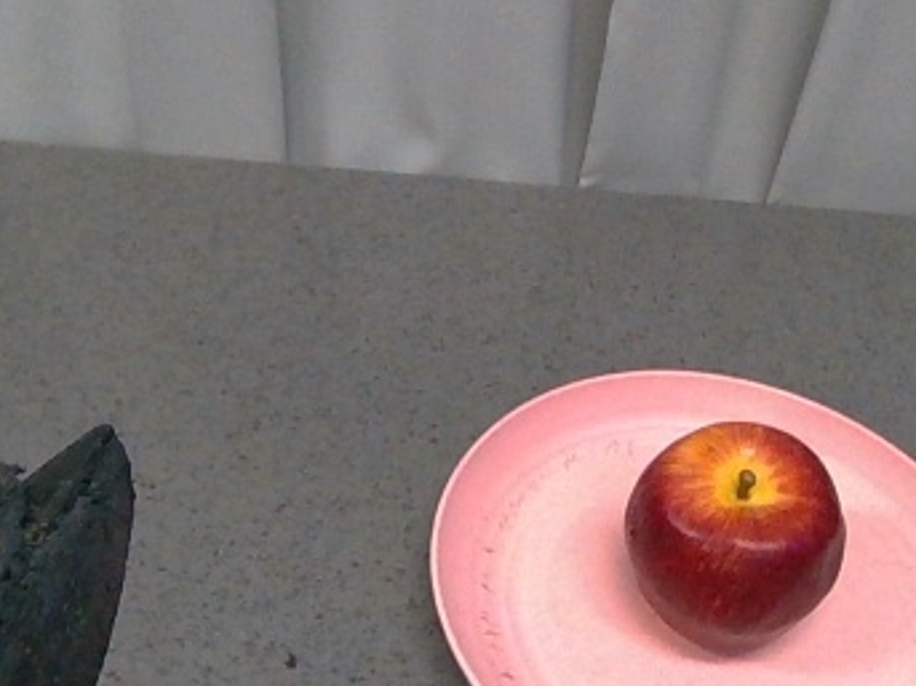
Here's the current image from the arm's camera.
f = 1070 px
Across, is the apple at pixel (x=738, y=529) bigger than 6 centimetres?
Yes
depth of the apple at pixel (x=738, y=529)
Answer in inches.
14.7 inches
